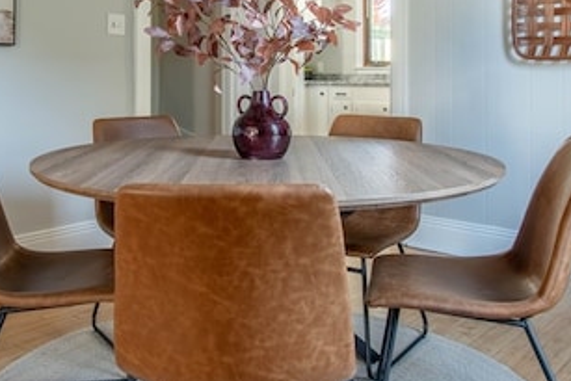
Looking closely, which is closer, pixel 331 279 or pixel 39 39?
pixel 331 279

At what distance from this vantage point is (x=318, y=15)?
1.67 m

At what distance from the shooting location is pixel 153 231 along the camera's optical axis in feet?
3.43

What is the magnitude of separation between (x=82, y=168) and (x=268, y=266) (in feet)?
2.38

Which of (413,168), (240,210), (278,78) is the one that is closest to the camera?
(240,210)

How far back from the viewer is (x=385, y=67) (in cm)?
678

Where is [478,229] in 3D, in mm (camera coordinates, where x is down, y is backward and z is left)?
(192, -3543, -993)

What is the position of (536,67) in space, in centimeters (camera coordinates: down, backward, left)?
(-61, -324, -120)

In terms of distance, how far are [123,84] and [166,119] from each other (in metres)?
1.01

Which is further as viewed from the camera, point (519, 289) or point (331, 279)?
point (519, 289)

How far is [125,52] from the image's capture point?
11.4ft

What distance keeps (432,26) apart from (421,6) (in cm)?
13

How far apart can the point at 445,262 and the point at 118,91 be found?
2193 mm

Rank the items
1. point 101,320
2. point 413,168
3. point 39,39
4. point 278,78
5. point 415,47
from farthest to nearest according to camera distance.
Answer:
point 278,78 > point 415,47 > point 39,39 > point 101,320 > point 413,168

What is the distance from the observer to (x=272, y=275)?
41.3 inches

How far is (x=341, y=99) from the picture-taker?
632 centimetres

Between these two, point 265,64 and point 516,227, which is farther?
point 516,227

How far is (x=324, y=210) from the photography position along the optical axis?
1030 mm

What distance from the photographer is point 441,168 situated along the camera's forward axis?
164cm

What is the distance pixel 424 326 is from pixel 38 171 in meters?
1.58

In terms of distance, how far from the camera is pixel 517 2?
3212 mm

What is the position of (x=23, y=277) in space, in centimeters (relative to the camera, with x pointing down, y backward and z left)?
(23, -164, 70)

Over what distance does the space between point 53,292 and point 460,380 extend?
132 centimetres
